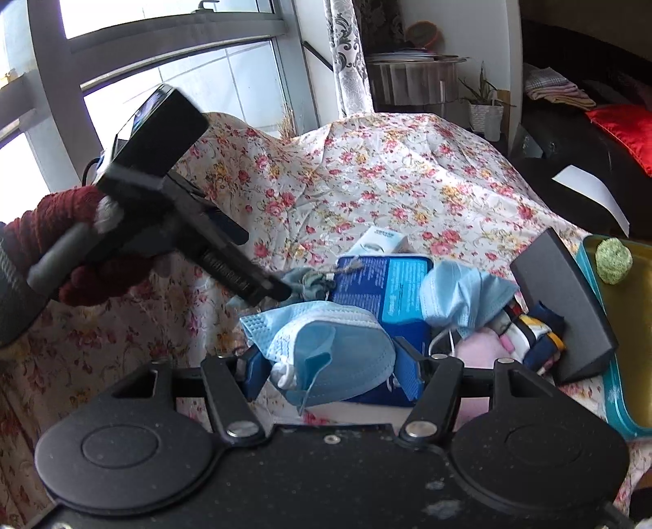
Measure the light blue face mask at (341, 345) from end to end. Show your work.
Physical size ≈ 4.5 cm
Opposite edges: (273, 363), (386, 334)
Size in pixels = √((386 − 273)² + (363 − 334)²) = 117 px
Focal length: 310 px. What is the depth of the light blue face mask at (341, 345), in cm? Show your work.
Depth = focal length × physical size / size in pixels = 310 × 4.5 / 117 = 11.9 cm
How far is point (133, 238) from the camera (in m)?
0.175
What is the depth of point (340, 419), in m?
0.222
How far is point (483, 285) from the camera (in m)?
0.227
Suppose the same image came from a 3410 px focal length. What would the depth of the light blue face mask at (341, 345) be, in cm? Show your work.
Depth = focal length × physical size / size in pixels = 3410 × 4.5 / 117 = 131.2 cm
